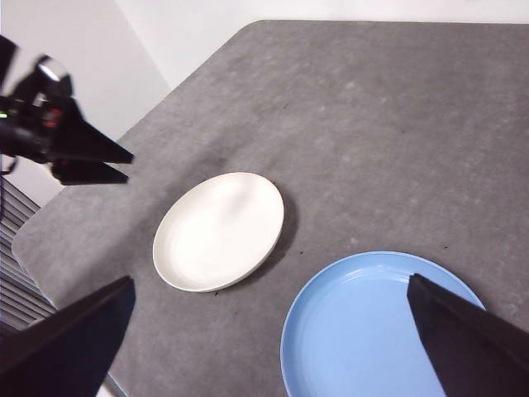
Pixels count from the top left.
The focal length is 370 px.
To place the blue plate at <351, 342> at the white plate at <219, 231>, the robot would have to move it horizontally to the left in the image.
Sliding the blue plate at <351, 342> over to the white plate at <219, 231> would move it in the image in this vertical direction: up.
